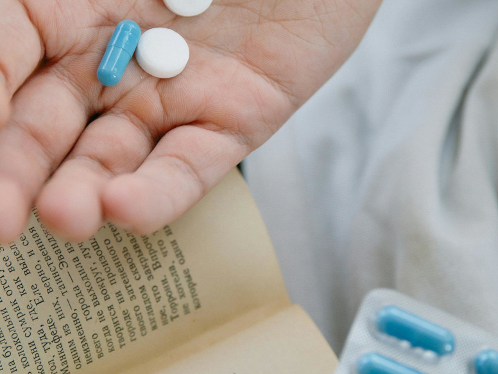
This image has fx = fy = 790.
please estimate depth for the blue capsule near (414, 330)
6.5 in.

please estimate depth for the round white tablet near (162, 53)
7.7 in.

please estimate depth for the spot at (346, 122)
9.5 in.

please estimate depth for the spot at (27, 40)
6.8 in.

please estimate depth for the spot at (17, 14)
6.8 in.

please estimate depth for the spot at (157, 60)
7.6 in.

